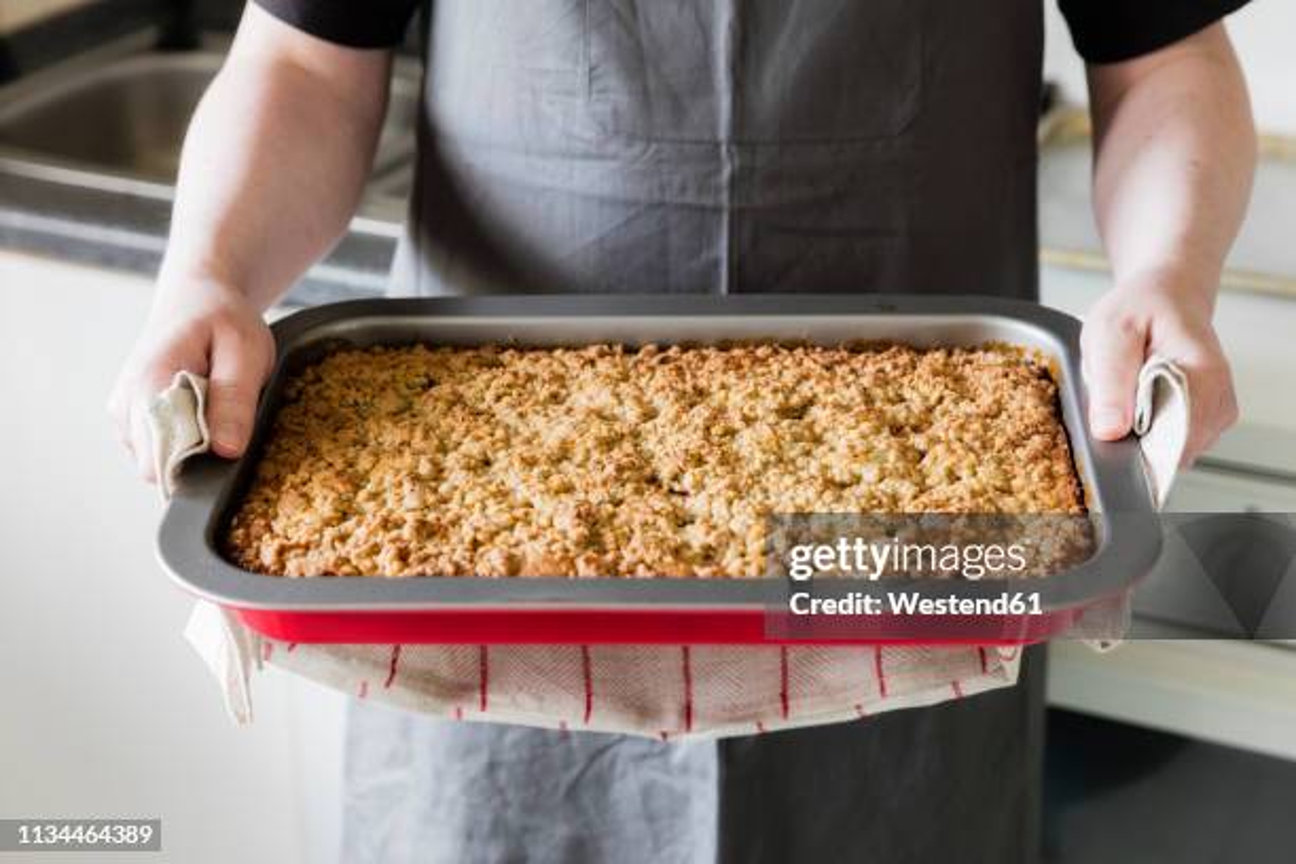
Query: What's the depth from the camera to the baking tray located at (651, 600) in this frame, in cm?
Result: 85.8
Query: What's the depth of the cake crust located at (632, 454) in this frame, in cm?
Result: 98.2
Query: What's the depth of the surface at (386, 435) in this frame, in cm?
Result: 100.0
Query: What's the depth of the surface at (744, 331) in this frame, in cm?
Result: 104.3
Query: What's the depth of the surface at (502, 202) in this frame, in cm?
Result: 111.2
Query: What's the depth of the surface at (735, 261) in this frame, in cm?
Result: 108.7
